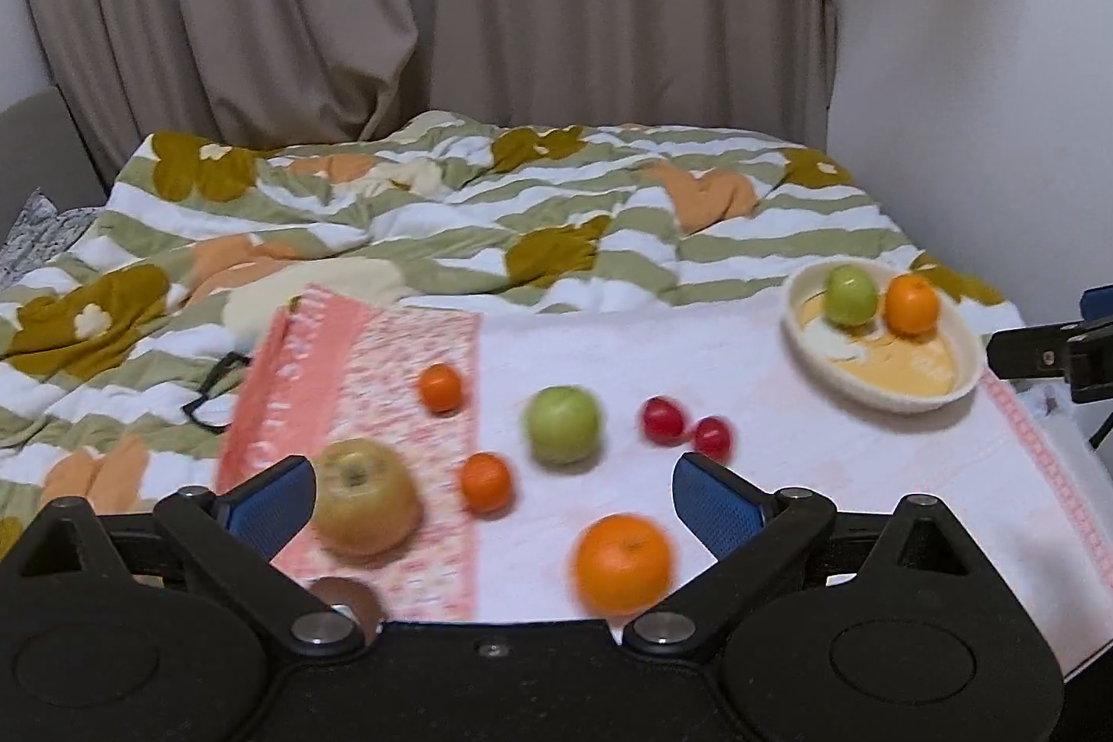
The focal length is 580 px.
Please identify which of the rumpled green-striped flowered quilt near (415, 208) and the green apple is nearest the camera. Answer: green apple
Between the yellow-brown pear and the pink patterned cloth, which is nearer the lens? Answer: yellow-brown pear
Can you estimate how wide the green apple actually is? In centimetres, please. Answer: 5.2
